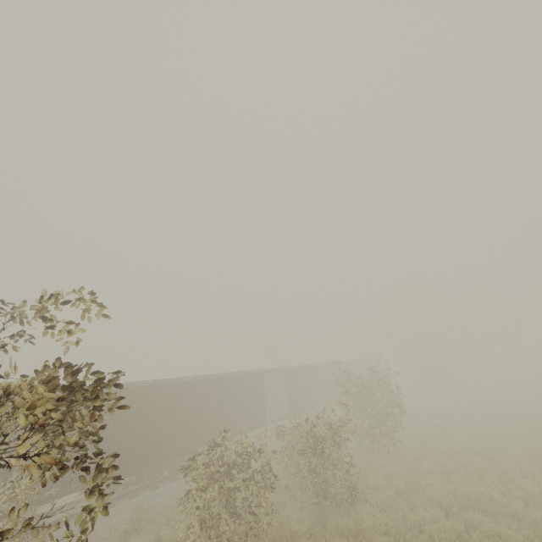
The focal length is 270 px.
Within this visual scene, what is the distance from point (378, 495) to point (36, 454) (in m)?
13.2

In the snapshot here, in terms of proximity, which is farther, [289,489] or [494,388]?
[494,388]

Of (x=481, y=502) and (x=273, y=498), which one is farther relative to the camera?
(x=273, y=498)

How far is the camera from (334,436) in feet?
35.8

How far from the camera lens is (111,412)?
113 inches

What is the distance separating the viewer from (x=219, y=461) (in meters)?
8.46

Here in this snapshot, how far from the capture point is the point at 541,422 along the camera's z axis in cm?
1858

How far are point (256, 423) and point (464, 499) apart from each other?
12.2m

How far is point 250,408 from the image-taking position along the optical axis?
18953 millimetres

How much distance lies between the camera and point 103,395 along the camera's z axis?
109 inches

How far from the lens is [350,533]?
9023 mm

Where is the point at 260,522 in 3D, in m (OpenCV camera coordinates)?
(-0.29, 7.01, 7.54)

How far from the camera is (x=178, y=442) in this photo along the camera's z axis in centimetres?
1441

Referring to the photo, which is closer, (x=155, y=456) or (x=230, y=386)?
(x=155, y=456)

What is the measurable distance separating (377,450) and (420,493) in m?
5.87

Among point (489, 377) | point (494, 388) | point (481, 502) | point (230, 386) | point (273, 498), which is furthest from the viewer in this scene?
point (489, 377)

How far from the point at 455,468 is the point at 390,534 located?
250 inches

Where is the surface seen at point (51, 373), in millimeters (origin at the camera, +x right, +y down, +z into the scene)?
(-2396, 1122, 2955)

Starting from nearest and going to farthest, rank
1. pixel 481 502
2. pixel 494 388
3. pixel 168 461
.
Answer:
pixel 481 502, pixel 168 461, pixel 494 388

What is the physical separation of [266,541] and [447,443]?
13.4 metres
